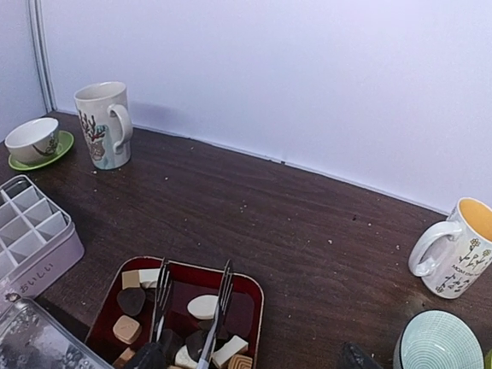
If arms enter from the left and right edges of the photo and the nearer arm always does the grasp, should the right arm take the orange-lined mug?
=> yes
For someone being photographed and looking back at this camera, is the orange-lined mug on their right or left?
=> left
